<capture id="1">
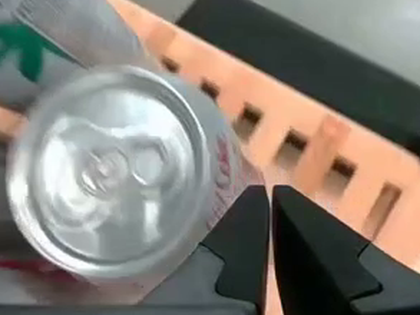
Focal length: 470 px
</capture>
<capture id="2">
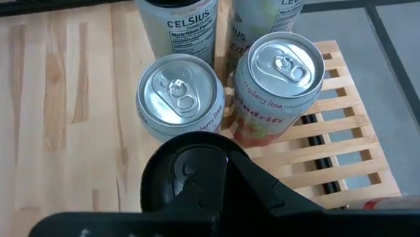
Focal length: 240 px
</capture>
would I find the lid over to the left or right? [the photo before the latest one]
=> Left
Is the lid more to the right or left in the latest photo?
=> Right
